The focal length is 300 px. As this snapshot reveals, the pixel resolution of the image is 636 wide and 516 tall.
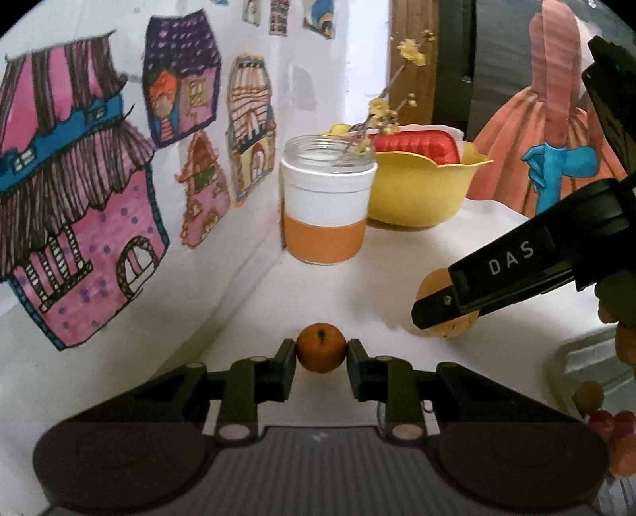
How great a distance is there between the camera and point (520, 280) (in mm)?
89

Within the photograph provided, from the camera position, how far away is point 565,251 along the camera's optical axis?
7.2 cm

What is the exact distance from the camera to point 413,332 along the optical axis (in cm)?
20.9

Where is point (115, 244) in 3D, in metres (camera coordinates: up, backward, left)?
(0.012, -0.096, 0.082)

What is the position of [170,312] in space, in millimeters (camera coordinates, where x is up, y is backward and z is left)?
(-19, -133, 75)

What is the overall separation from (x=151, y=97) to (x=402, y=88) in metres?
0.423

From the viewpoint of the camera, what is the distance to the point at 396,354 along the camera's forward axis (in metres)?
0.191

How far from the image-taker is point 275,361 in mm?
116

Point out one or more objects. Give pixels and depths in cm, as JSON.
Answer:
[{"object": "small tangerine", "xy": [321, 347], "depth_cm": 15.3}]

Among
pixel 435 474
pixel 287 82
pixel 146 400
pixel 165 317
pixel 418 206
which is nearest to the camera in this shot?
pixel 435 474

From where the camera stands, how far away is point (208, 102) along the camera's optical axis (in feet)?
0.412

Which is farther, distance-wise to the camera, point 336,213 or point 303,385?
point 336,213

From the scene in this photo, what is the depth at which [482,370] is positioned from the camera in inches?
6.98

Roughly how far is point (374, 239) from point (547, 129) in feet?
1.990

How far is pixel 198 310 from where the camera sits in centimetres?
15.4

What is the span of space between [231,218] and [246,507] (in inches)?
6.56

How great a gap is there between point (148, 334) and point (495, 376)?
0.215m

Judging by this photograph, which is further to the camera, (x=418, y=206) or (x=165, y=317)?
(x=418, y=206)
